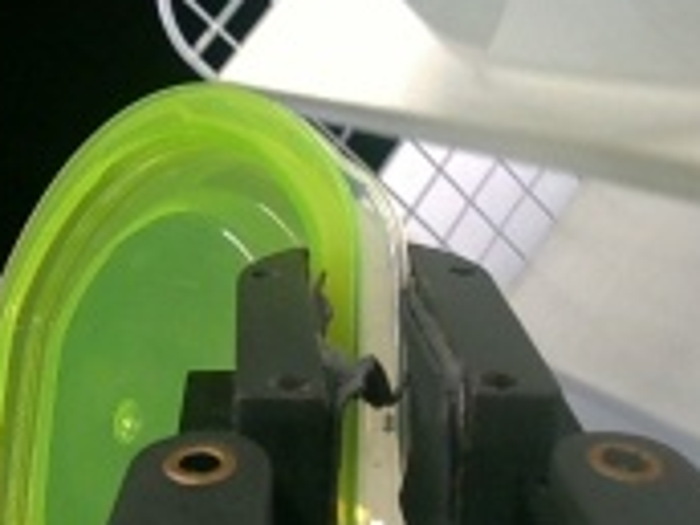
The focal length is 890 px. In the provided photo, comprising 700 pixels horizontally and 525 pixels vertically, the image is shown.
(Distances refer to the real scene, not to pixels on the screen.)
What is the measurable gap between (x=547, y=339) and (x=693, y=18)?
0.929ft

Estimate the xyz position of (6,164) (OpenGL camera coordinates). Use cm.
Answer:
(-44.7, 12.7, -111.7)

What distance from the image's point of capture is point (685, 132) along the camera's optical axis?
16.7cm

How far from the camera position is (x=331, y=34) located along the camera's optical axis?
305 mm

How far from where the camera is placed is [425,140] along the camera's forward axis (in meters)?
0.246

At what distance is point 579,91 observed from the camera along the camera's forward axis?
194 millimetres

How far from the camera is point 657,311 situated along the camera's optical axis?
38.8 cm

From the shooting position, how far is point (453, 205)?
0.544 meters

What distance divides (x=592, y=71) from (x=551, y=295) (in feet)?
0.850

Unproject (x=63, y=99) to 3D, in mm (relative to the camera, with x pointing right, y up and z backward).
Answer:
(-375, 212, -1129)

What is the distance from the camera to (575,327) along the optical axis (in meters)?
0.412

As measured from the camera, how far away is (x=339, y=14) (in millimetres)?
310

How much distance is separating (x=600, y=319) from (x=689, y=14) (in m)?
0.273

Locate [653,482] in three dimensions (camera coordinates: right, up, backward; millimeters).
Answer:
(24, -17, -71)

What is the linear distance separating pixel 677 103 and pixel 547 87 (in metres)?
0.037

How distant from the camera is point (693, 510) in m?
0.068
